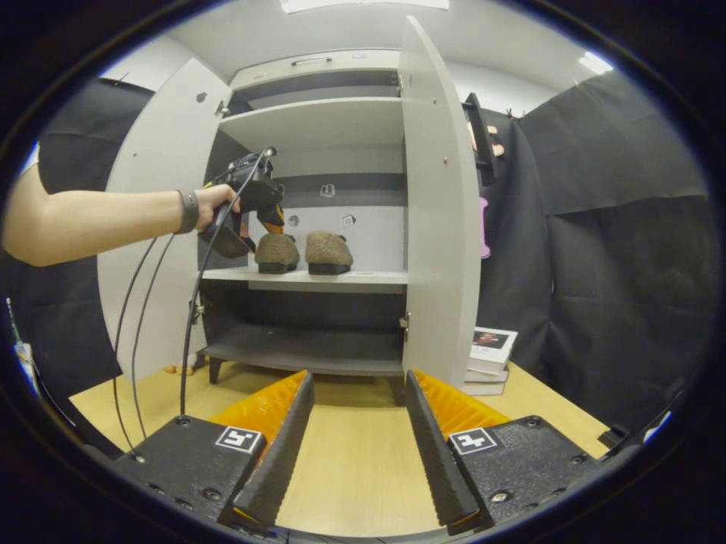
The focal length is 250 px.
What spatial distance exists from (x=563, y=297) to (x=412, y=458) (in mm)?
999

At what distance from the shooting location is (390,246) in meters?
0.693

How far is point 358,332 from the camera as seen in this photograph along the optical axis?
652 mm

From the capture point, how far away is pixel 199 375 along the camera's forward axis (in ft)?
1.604

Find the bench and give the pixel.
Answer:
(351, 468)

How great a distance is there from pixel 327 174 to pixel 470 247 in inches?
24.81

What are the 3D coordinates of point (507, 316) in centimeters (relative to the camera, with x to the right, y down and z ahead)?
(65.3, 22.6, 93.8)

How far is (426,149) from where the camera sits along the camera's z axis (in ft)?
0.897

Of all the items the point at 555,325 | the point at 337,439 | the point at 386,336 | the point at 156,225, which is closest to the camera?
the point at 156,225

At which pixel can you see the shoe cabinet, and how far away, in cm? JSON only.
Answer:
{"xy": [319, 121], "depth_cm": 51.5}

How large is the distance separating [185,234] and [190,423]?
1.617 ft

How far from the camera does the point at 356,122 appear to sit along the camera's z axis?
53.0 centimetres

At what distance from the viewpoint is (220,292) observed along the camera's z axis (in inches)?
21.83

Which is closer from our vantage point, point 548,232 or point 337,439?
point 337,439

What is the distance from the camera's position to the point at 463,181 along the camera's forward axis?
17.5cm

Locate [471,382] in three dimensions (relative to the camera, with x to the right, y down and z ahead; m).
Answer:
(0.274, 0.313, 0.504)

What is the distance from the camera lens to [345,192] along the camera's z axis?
2.253 ft

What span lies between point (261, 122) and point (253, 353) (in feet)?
2.154

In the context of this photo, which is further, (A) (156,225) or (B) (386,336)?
(B) (386,336)

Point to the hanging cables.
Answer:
(193, 304)
